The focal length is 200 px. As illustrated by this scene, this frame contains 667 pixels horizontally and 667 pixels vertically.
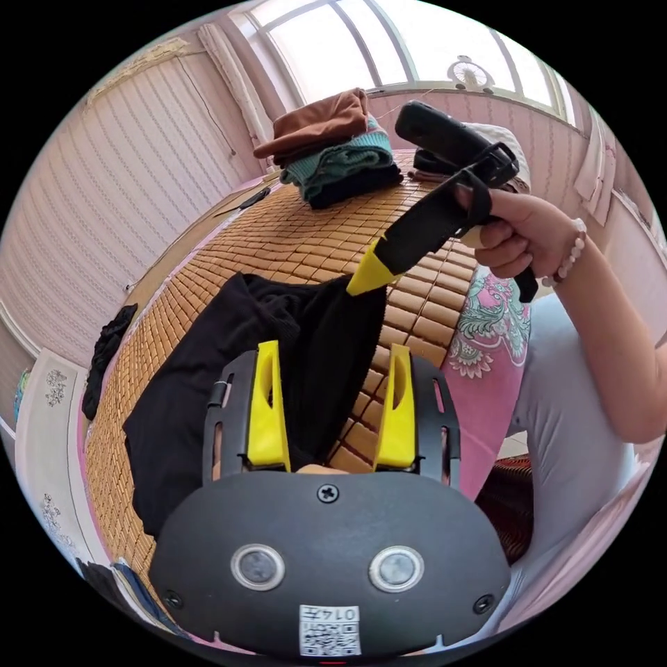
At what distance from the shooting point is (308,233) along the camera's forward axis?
1.277ft

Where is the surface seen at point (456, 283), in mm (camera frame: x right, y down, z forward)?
(154, -73, 217)

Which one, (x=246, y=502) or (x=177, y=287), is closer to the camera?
(x=246, y=502)

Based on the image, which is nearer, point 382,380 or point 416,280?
point 382,380

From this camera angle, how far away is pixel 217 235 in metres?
0.674

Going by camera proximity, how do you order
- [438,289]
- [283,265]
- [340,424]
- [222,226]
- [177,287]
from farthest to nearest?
[222,226], [177,287], [283,265], [438,289], [340,424]

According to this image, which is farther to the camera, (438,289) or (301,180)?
(301,180)

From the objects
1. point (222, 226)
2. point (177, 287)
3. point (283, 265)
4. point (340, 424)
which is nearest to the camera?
point (340, 424)

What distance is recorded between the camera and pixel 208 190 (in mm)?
1294

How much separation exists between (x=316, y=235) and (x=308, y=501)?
16.54 inches

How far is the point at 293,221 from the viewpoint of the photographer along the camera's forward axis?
45.9 centimetres

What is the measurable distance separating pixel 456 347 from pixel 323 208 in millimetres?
472

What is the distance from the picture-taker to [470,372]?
0.166m

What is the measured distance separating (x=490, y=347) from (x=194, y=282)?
68.8 centimetres

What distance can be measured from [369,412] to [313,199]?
52.1cm

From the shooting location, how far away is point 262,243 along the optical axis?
0.441m

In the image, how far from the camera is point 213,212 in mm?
1115

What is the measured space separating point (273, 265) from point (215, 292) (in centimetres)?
16.8

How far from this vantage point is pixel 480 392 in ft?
0.506

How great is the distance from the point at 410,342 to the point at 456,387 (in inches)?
2.58

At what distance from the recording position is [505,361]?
16.0cm

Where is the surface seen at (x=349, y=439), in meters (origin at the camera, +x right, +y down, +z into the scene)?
(0.012, 0.091, 0.166)

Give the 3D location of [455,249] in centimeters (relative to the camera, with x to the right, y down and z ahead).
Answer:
(18.1, -13.8, 24.6)
